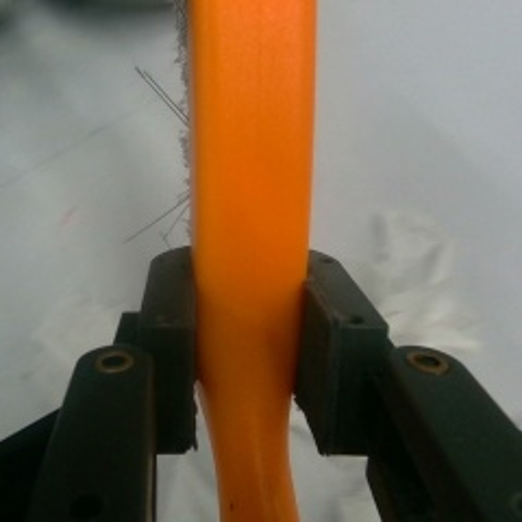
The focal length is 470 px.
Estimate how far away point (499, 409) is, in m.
0.061
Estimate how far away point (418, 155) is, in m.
0.243
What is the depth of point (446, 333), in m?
0.211
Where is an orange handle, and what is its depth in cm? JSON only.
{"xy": [249, 35], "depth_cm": 7.9}
